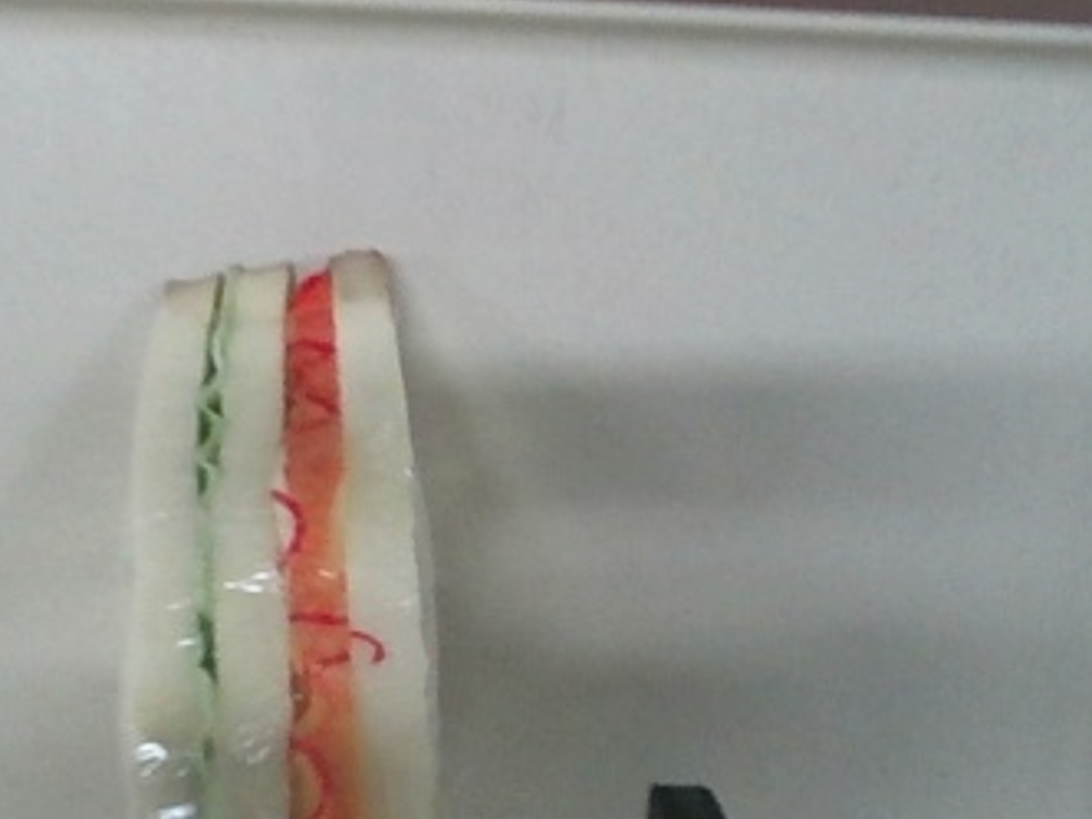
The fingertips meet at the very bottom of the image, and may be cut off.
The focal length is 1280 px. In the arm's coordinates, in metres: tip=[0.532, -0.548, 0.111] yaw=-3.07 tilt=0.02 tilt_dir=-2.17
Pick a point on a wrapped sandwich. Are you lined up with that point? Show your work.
Wrapped sandwich: at (281, 675)
Going straight down, the gripper lands at: (307, 709)
Error right in the image ≈ -0.004 m
Error up in the image ≈ 0.005 m
Image right, in the arm's axes = (cos(yaw), sin(yaw)) = (cos(-3.07), sin(-3.07)) = (-0.997, -0.072)
Image up, in the arm's axes = (-sin(yaw), cos(yaw)) = (0.072, -0.997)
Move = error right × image right + error up × image up = -0.004 × (-0.997, -0.072) + 0.005 × (0.072, -0.997) = (0.004, -0.005) m
Target = tip + move = (0.532, -0.548) + (0.004, -0.005) = (0.536, -0.553) m
Length of the move = √(0.004² + (-0.005)²) = 0.006 m
Lined up (within 0.02 m)? 0.006 < 0.02, so yes
